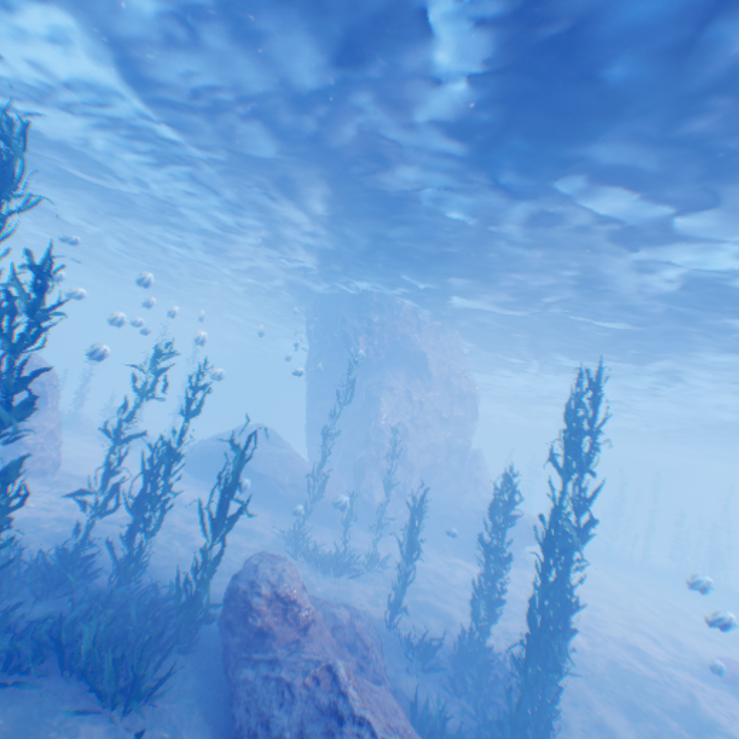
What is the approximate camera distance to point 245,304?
3873cm

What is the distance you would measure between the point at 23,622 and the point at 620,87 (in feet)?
49.5

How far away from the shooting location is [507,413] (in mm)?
64020

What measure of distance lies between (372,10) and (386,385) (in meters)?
18.2

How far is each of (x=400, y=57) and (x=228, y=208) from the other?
12.3 m

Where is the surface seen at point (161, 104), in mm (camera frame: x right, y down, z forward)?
(-6320, -8053, 13449)

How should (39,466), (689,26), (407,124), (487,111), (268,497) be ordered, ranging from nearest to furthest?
(689,26) < (487,111) < (407,124) < (39,466) < (268,497)

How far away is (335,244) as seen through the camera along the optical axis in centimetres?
2063

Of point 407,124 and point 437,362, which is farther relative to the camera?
point 437,362

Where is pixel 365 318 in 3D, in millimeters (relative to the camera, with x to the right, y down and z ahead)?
(-270, -2896, 25370)

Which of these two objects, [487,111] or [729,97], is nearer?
[729,97]

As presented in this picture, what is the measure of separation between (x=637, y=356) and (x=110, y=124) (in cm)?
2657

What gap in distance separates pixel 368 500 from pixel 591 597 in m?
12.3

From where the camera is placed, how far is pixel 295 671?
25.2ft

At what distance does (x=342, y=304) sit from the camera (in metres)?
27.6

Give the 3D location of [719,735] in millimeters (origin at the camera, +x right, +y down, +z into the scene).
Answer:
(9176, 9589, 12500)

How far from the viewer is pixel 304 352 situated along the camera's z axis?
5864cm

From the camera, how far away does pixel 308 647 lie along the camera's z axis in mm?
8690

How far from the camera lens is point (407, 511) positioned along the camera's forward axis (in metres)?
24.9

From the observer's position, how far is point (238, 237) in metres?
23.0

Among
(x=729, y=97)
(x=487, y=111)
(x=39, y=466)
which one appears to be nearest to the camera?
(x=729, y=97)

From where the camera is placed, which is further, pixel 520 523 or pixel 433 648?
pixel 520 523

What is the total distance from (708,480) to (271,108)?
93767 mm
